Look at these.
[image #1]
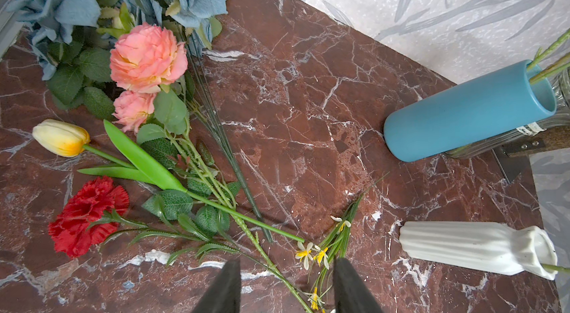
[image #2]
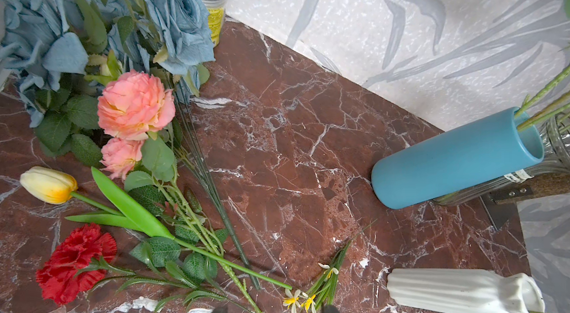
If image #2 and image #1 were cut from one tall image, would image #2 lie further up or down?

Up

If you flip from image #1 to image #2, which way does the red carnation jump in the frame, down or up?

Down

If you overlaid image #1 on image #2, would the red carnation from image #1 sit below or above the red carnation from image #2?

Above

